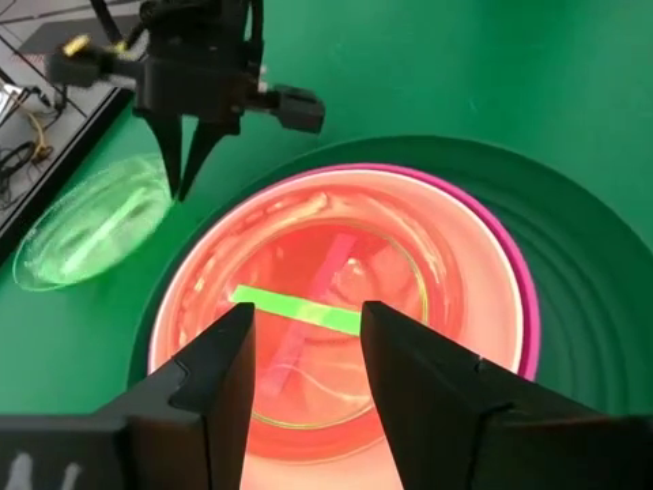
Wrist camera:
distance camera to the orange plate located at x=491, y=302: 18.5 centimeters
lateral correction for the orange plate located at x=491, y=302: right: 8.5 centimeters
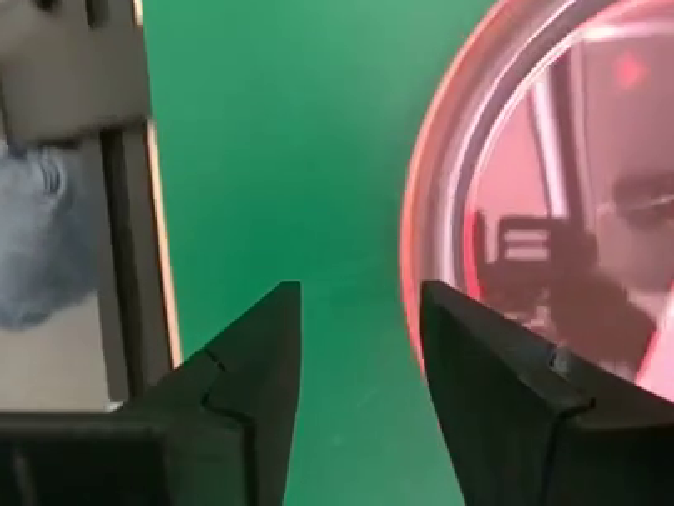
distance camera to the pink striped plate located at x=638, y=191: 13.9 centimeters
lateral correction for the pink striped plate located at x=638, y=191: right: 7.5 centimeters
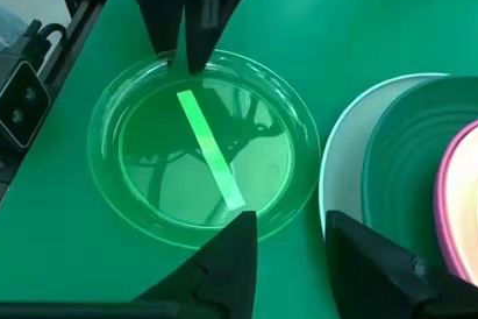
distance camera to the small translucent green plate located at x=193, y=147: 27.2 centimeters
lateral correction for the small translucent green plate located at x=193, y=147: left: 5.4 centimeters
